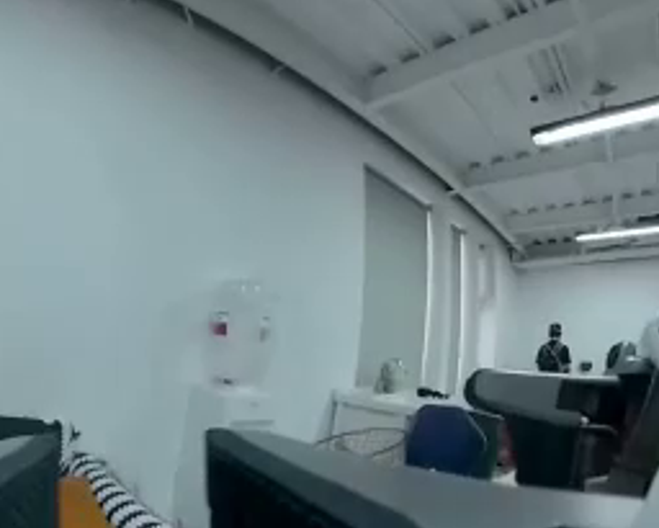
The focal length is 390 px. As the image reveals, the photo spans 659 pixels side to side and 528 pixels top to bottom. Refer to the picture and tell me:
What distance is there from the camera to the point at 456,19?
2217mm

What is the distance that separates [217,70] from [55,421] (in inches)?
73.94

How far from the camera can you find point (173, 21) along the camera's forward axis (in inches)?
67.44

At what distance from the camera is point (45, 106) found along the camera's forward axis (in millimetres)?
1129

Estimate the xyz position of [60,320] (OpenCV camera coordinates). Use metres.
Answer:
(-0.917, 0.218, 1.126)

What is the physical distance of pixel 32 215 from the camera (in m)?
1.069

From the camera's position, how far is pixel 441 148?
149.55 inches

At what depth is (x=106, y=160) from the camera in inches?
52.60

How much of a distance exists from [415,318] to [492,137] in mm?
1701

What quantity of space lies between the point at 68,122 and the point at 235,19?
1107mm

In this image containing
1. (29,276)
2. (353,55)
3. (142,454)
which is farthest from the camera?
(353,55)

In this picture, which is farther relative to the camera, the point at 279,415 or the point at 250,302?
the point at 279,415

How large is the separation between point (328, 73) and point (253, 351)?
179.7 centimetres

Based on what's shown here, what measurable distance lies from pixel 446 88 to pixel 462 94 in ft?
0.489

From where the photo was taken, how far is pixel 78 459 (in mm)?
1028

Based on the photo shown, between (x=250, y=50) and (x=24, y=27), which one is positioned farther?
(x=250, y=50)

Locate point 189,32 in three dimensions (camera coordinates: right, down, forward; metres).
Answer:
(-0.639, -1.247, 1.788)

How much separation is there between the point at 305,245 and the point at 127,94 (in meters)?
1.280

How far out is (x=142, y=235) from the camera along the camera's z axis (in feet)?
4.734

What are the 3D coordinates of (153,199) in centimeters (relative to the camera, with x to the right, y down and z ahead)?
(-71.8, -27.7, 150.3)

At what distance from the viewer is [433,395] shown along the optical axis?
116.92 inches

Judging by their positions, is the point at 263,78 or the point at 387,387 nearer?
the point at 263,78

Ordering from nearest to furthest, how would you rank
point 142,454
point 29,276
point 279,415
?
point 29,276 < point 142,454 < point 279,415
